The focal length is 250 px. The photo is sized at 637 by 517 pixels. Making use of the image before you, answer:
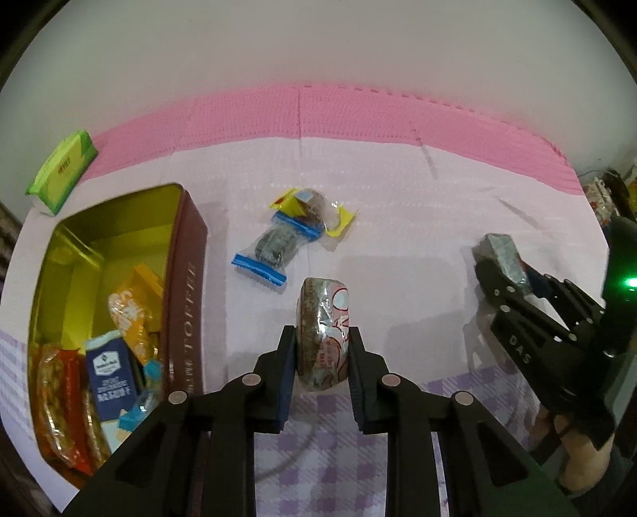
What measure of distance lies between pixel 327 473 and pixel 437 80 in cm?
50.0

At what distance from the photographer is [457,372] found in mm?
147

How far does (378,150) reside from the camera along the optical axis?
23.8 cm

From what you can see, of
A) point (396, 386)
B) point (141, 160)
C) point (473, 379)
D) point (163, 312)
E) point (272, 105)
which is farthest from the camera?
point (272, 105)

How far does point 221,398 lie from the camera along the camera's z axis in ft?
0.22

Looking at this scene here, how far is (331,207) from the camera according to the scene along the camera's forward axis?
0.18 m

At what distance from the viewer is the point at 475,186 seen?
0.743ft

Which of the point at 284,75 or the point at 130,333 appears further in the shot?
the point at 284,75

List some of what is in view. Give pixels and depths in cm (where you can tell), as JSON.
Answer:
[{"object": "yellow-edged packet", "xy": [315, 207], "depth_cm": 17.3}, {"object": "green tissue pack", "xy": [62, 173]}, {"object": "pink-and-white wrapper", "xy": [323, 332], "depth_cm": 10.4}, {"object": "blue-sealed dark biscuit packet", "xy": [275, 249], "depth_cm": 16.1}, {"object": "pink tablecloth", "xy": [398, 223], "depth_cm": 19.8}, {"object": "open toffee tin", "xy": [191, 278], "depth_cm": 14.9}]

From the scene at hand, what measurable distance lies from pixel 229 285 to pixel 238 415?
12.0 centimetres

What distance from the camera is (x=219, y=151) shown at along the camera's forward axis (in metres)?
0.23

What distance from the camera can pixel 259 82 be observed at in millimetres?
284

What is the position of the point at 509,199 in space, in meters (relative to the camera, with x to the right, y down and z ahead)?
(0.233, -0.086, 0.225)

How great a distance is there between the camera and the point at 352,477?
0.12m

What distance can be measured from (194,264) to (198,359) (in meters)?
0.07

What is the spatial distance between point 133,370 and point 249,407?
123 mm

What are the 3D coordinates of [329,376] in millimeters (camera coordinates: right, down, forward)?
(4, 48, 102)

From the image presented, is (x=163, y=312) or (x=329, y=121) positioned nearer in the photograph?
(x=163, y=312)
